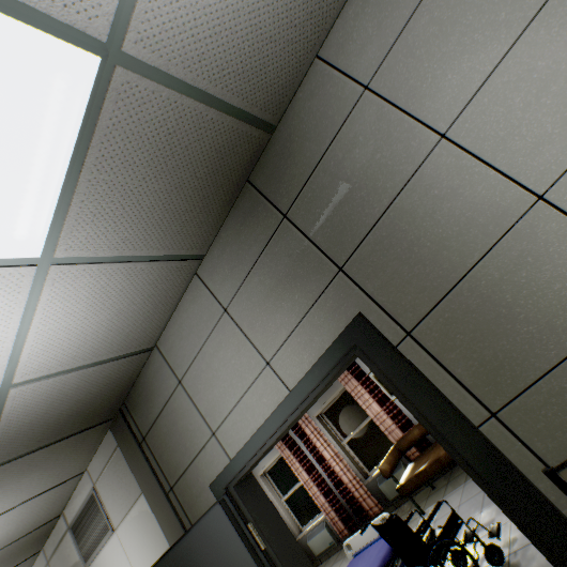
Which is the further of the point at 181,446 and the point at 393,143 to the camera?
the point at 181,446

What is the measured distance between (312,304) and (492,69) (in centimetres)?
140

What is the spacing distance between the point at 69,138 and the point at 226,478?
2333 mm

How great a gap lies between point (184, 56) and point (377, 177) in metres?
1.02

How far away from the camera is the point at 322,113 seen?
1857 mm

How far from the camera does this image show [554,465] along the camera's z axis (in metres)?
1.39

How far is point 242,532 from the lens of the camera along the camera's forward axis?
2426 mm

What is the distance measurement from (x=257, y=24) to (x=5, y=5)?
0.92m

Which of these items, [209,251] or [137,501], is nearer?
[209,251]

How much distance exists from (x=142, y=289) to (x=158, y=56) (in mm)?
1413

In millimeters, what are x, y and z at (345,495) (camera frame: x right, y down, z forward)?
(1371, 4632, 7676)

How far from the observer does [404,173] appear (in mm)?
1628

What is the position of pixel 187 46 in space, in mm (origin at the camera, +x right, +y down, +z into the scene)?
(-391, -978, 1384)

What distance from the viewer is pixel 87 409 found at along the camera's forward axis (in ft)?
9.69

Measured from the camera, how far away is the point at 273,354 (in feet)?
7.27

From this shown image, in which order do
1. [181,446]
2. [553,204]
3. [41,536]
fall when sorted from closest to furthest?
[553,204], [181,446], [41,536]

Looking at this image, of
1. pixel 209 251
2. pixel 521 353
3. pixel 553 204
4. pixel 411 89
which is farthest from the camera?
pixel 209 251

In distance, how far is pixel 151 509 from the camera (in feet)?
10.3

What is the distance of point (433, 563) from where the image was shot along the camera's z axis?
10.6 feet

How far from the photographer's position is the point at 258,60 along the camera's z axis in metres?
1.63

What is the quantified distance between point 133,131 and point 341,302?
131 centimetres

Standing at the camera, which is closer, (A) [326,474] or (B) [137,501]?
(B) [137,501]

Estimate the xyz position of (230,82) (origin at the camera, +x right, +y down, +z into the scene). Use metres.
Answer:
(-0.25, -0.97, 1.62)
